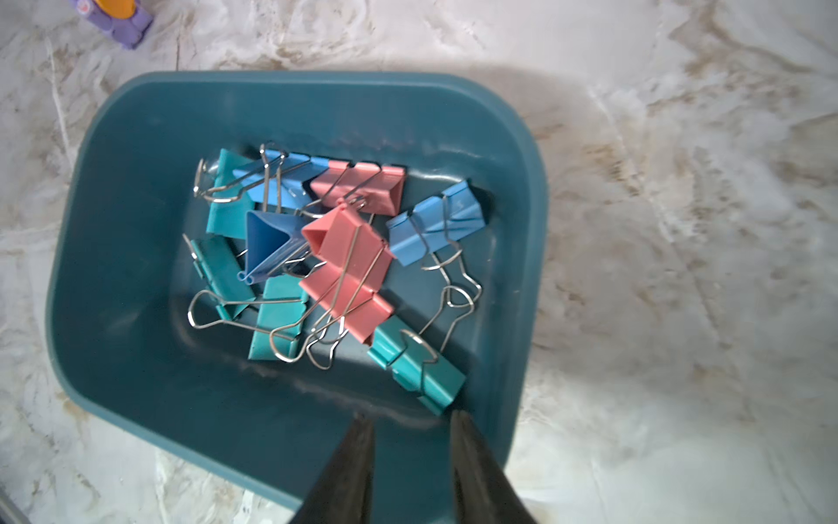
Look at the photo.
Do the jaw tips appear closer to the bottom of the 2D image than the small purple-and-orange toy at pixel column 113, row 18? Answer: Yes.
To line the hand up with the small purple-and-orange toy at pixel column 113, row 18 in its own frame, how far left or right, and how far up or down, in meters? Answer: Left by 0.242 meters, up by 0.144 meters.
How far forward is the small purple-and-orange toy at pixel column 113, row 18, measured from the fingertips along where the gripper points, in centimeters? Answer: 22.5 centimeters.
